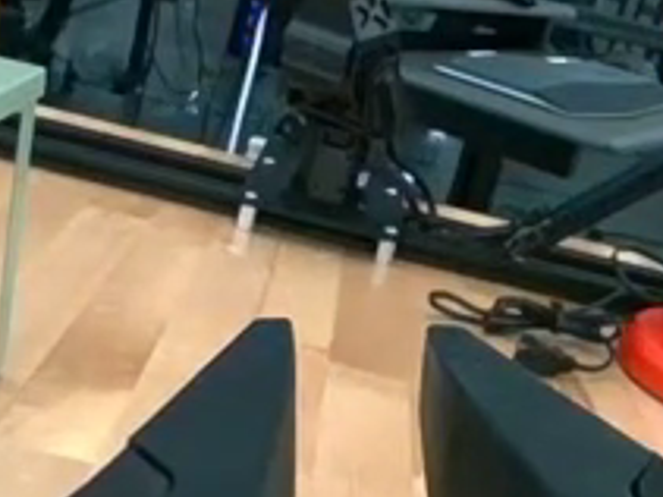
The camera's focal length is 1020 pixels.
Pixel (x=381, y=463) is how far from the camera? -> The range from the camera to pixel (x=381, y=463) is 0.527 meters.
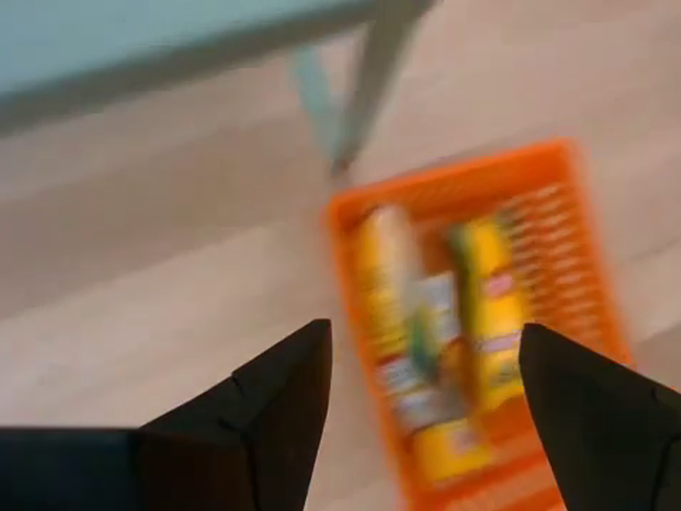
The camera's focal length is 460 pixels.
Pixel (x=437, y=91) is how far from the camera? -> The range from the camera to pixel (x=437, y=91) is 0.279 meters.
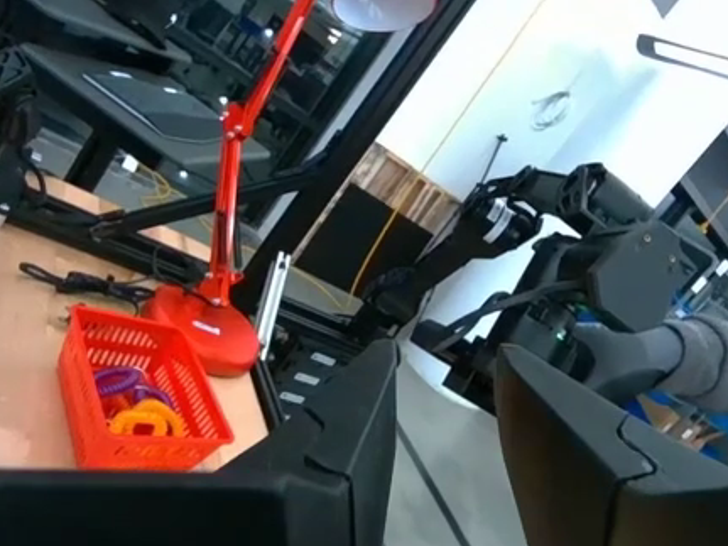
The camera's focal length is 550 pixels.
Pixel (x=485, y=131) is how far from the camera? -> The range from the camera to pixel (x=485, y=131) is 3.332 meters.
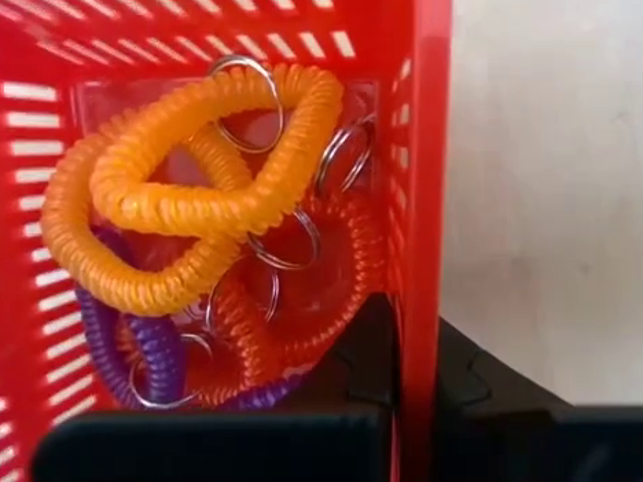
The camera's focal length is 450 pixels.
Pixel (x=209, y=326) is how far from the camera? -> The range from the camera to pixel (x=209, y=326) is 0.129 meters.
